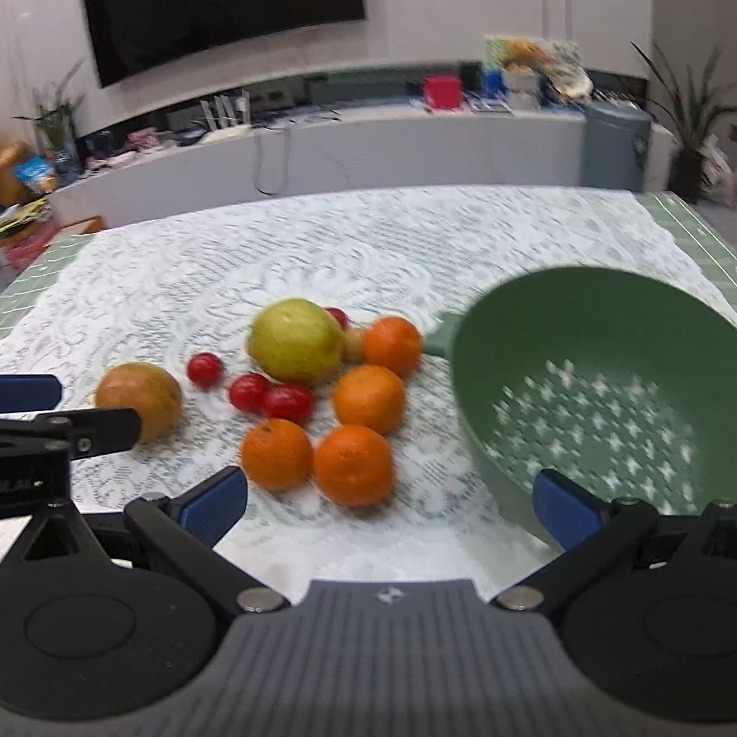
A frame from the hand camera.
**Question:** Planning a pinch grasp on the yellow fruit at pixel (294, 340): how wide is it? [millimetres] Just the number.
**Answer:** 68

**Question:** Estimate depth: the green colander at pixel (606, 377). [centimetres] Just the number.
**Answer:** 30

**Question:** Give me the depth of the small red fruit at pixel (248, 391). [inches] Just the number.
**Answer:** 12

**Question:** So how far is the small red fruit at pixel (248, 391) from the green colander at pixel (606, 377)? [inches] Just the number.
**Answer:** 10

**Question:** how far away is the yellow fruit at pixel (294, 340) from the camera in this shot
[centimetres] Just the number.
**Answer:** 29

